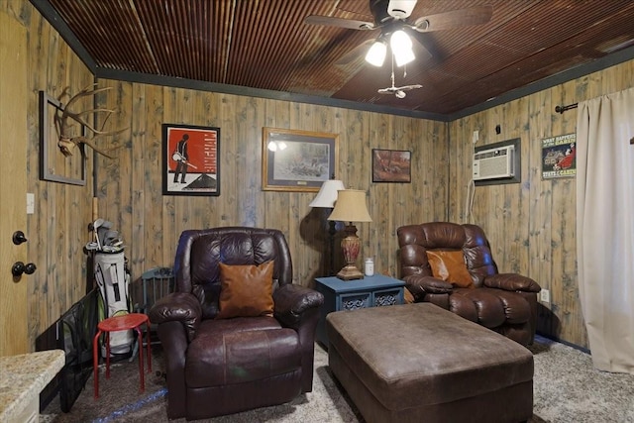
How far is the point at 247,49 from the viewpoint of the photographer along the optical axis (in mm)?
2459

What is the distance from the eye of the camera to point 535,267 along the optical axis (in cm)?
312

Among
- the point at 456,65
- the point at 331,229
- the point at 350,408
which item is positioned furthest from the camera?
the point at 331,229

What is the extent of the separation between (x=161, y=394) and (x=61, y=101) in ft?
6.97

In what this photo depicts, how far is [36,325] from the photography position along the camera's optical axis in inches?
72.4

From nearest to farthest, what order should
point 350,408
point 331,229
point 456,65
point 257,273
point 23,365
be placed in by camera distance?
point 23,365 → point 350,408 → point 257,273 → point 456,65 → point 331,229

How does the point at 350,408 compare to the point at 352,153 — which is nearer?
the point at 350,408

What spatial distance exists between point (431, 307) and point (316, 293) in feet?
3.02

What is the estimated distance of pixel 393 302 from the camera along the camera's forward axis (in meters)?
2.84

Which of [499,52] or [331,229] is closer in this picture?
[499,52]

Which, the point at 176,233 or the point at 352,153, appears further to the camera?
the point at 352,153

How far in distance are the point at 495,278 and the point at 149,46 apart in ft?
11.7

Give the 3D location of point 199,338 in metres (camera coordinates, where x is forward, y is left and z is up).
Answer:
(1.85, 0.70, -0.75)

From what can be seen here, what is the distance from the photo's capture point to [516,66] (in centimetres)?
277

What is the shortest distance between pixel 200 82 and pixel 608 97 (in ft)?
11.6

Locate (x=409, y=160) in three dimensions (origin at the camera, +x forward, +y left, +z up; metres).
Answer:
(3.95, -1.17, 0.64)

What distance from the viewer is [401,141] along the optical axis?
3926 millimetres

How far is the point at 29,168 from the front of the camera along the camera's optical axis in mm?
1783

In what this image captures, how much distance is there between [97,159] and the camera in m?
2.80

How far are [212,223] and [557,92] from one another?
11.6 feet

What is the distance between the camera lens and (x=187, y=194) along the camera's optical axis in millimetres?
3031

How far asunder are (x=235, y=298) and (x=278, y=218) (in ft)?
4.16

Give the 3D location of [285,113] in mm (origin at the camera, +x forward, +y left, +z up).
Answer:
(3375, 338, 1062)
